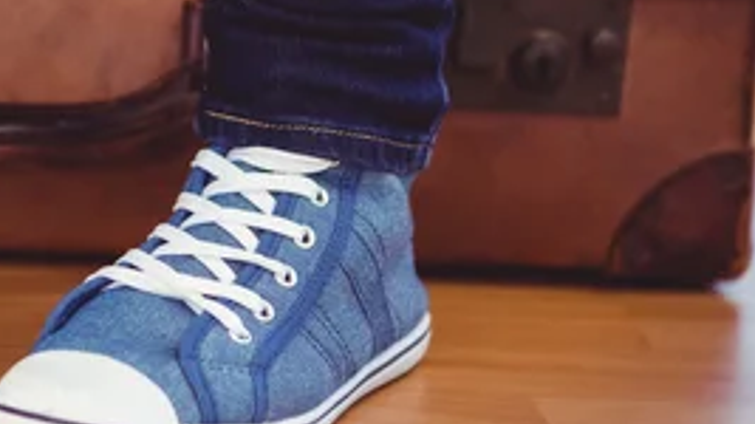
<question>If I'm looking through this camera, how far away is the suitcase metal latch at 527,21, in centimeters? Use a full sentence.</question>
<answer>Along the camera's viewing axis, the suitcase metal latch at 527,21 is 135.1 cm out.</answer>
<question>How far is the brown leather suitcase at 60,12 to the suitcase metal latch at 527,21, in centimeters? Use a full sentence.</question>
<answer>Measured in 3D, the distance from the brown leather suitcase at 60,12 to the suitcase metal latch at 527,21 is 22.9 cm.</answer>
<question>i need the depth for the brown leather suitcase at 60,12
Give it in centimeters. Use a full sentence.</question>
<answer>The distance between the lens and the brown leather suitcase at 60,12 is 134.3 cm.</answer>
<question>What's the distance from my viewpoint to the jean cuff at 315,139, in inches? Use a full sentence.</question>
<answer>The jean cuff at 315,139 sits 44.3 in from the camera.</answer>
